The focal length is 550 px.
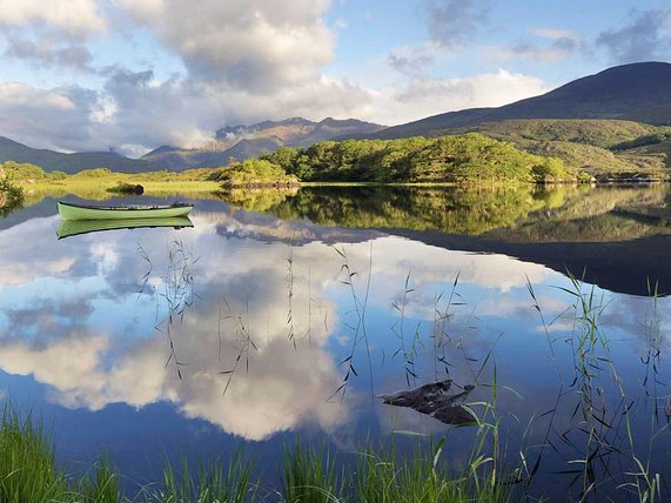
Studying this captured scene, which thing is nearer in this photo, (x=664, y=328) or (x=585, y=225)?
(x=664, y=328)

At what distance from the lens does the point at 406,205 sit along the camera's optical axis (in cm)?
5401

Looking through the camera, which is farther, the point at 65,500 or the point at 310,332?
the point at 310,332

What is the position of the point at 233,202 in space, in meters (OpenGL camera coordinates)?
(-12.23, 5.83, -65.71)

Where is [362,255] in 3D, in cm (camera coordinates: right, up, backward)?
(116, -18, -2342)

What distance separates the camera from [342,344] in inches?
453

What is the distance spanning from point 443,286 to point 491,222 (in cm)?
2066

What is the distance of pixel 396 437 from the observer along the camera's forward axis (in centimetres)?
729

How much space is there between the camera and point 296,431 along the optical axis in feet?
24.6

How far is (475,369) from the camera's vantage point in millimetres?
9933

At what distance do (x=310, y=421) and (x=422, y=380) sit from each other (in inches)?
98.8

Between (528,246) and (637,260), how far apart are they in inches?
206

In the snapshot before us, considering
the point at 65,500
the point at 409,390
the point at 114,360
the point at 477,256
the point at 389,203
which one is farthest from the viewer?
the point at 389,203

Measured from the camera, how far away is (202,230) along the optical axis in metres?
34.2

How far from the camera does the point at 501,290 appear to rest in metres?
16.2

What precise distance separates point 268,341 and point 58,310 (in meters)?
6.85

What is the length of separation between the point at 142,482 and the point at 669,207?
173ft

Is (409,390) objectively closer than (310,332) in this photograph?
Yes

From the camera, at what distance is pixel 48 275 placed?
2002 centimetres

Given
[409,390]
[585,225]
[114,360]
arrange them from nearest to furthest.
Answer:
[409,390] < [114,360] < [585,225]

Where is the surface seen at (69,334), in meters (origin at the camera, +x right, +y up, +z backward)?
(-6.02, -1.88, -12.50)

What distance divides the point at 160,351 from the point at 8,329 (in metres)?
4.62

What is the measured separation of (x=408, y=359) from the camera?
10579 millimetres
